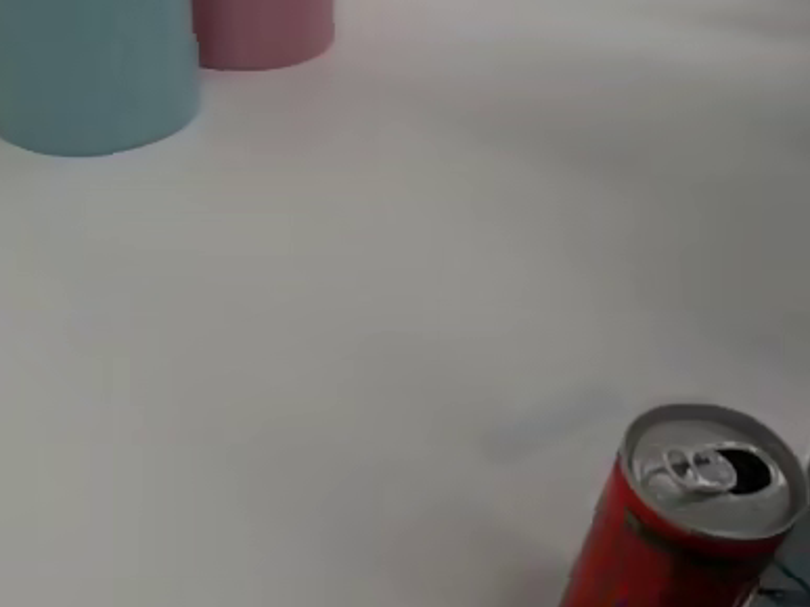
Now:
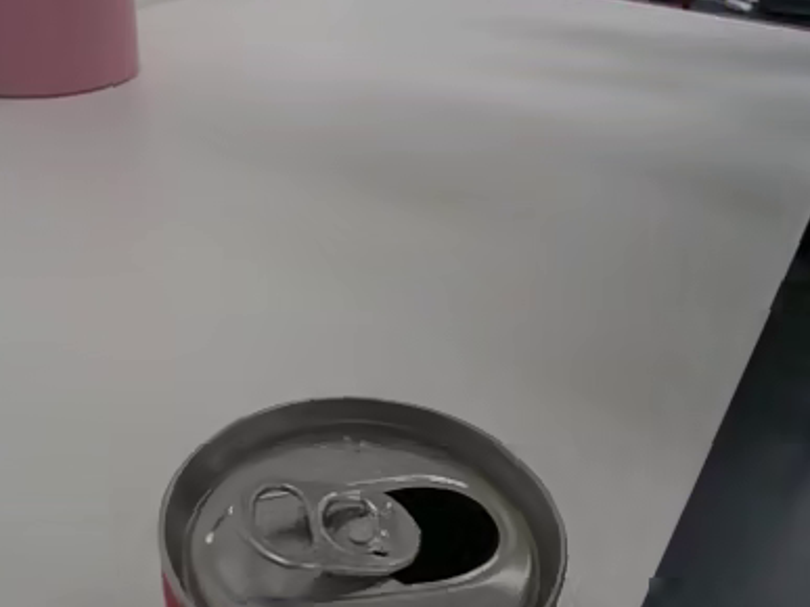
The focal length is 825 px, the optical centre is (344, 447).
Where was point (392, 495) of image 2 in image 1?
[720, 452]
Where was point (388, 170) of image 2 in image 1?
[570, 140]
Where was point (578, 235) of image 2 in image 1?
[734, 206]
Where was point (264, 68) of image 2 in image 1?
[441, 24]
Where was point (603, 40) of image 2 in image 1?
out of view
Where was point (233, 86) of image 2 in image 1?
[420, 48]
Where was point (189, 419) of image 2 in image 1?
[473, 367]
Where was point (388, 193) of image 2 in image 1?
[574, 165]
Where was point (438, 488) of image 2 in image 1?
[742, 450]
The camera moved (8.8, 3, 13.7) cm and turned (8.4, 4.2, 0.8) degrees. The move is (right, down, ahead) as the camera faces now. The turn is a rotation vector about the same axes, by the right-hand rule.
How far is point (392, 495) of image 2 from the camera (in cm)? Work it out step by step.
Same point in image 1: (720, 452)
Lens distortion: small
Without the rotation = (720, 452) rotated by (-8.4, -4.2, -0.8) degrees = (654, 567)
Disparity in x = 654 - 392 = 262 px
Pixels from centre = 654 - 344 = 310 px
Depth = (focal length × move right - pixels from centre × move ahead) / disparity = (825 × 8.8 - 310 × 13.7) / 262 = (7260 - 4247) / 262 = 3013 / 262 = 11.5 cm
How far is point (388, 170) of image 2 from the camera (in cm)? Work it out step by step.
Same point in image 1: (570, 140)
Lens distortion: small
Without the rotation = (570, 140) rotated by (-8.4, -4.2, -0.8) degrees = (495, 273)
Disparity in x = 495 - 388 = 107 px
Pixels from centre = 495 - 344 = 151 px
Depth = (focal length × move right - pixels from centre × move ahead) / disparity = (825 × 8.8 - 151 × 13.7) / 107 = (7260 - 2068.7) / 107 = 5191.3 / 107 = 48.5 cm
